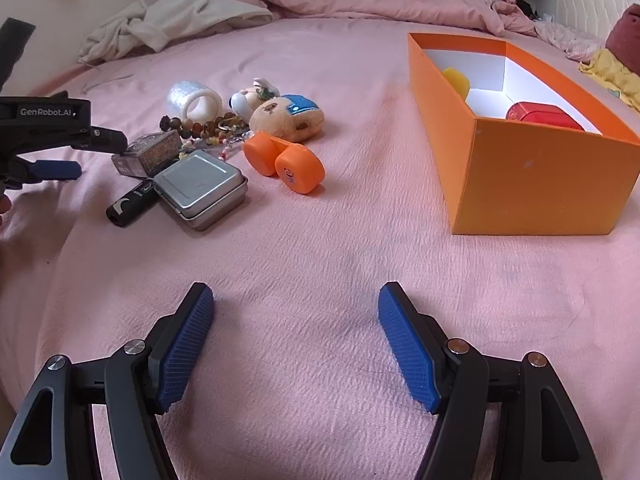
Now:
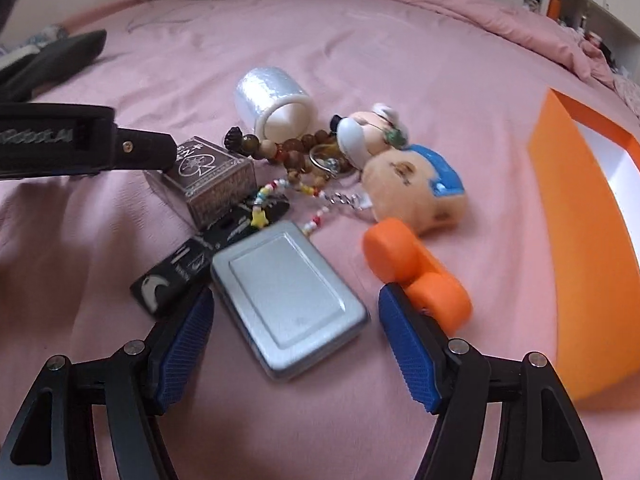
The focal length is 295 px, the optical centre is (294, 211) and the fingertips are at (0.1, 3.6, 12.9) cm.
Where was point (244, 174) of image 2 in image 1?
[172, 138]
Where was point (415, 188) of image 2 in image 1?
[276, 113]
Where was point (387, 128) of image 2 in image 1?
[260, 90]
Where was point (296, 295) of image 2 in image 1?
[200, 175]
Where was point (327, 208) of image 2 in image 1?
[229, 147]
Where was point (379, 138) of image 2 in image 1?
[256, 98]
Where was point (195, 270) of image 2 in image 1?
[146, 190]
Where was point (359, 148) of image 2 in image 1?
[245, 109]
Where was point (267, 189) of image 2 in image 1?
[187, 143]
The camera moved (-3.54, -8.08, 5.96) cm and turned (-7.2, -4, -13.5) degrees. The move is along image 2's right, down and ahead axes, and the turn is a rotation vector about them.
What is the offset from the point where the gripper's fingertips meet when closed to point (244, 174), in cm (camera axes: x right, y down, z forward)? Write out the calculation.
In image 1: (172, 138)
Lens distortion: too large to triangulate
Estimated depth ≈ 14.0 cm
Right of the camera = (x − centre x) × depth ÷ focal length = (244 − 294) × 14.0 ÷ 295 = -2.4 cm
Down from the camera = (y − centre y) × depth ÷ focal length = (174 − 211) × 14.0 ÷ 295 = -1.8 cm
From the fingertips = (right, down, depth) − fingertips = (-2.4, -1.8, 14.0) − (0.1, 3.6, 12.9) = (-2.5, -5.4, 1.1) cm
Between the fingers? no
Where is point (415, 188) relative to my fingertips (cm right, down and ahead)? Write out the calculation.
In image 1: (276, 113)
Lens distortion: small
Without the rotation = (276, 113) rotated by (7.2, 4, 13.5) degrees = (325, 71)
Disparity in y = 71 − 188 = -117 px
Pixels from centre = 71 − 211 = -140 px
Depth = (focal length × move down − pixels from centre × move ahead) ÷ disparity = (295 × (-8.08) − (-140) × 5.96) ÷ (-117) = (-2383.6 − (-834.4)) ÷ (-117) = -1549.2 ÷ (-117) = 13.2 cm
Right of the camera ≈ 5.8 cm
Down from the camera ≈ -1.1 cm
From the fingertips = (right, down, depth) − fingertips = (5.8, -1.1, 13.2) − (0.1, 3.6, 12.9) = (5.7, -4.7, 0.3) cm
Between the fingers? no
